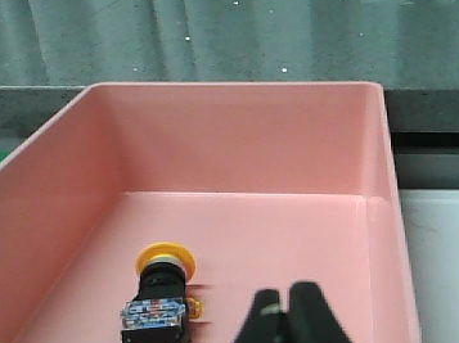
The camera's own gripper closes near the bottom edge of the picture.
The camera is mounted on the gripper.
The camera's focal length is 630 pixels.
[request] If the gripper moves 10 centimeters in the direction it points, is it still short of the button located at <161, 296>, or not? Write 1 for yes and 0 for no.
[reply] 1
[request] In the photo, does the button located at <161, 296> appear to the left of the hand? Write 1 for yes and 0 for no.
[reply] 1
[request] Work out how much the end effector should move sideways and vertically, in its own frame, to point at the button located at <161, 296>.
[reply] 7.5 centimeters left and 13.6 centimeters down
